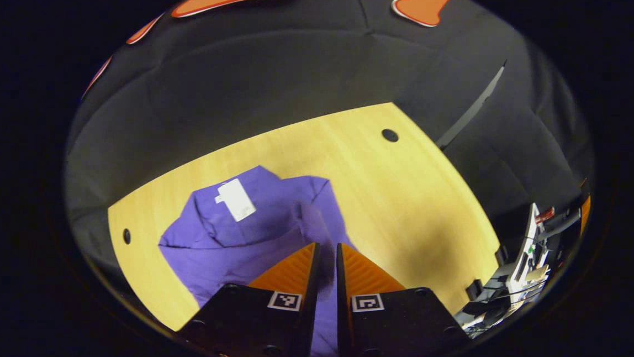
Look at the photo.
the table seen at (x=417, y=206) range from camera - 368mm
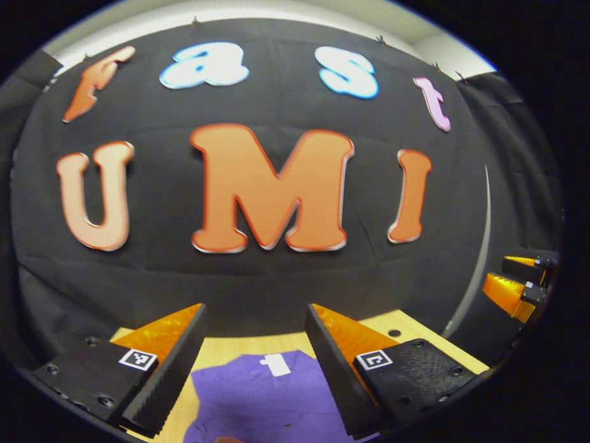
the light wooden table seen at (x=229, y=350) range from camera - 495mm
